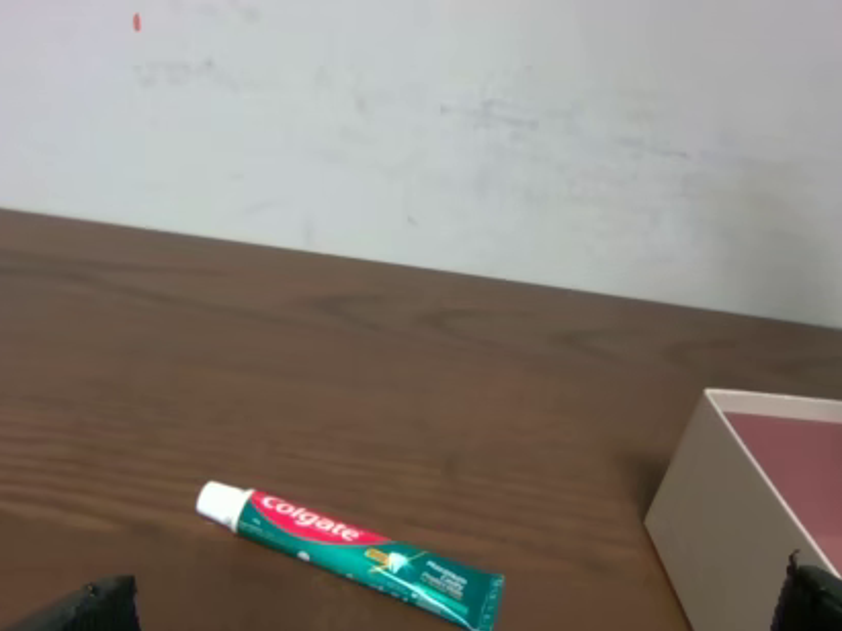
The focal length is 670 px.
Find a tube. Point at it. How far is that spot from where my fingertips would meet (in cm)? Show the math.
Where the fingertips would meet: pixel (439, 605), depth ≈ 9.5 cm
Tube: pixel (392, 566), depth ≈ 29.7 cm
Forward = object depth - fingertip depth = 29.7 - 9.5 = 20.2 cm
Right of the fingertips ≈ -2.3 cm
Down from the fingertips ≈ 5.4 cm
Straight-line distance = √(forward² + right² + down²) = √(20.2² + (-2.3)² + 5.4²) = 21.0 cm
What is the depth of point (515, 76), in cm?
52.5
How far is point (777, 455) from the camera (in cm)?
35.7
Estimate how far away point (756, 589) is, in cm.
25.7
